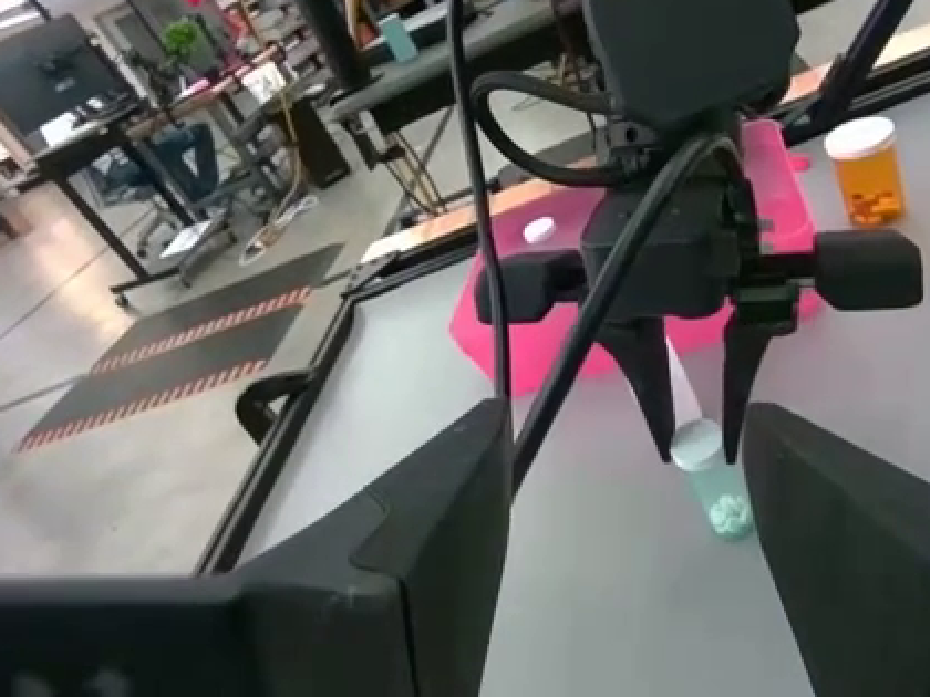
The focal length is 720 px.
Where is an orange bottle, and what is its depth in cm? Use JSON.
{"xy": [869, 171], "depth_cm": 48.1}
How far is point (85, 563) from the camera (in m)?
2.190
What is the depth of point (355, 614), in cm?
4.8
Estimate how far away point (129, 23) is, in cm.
427.0
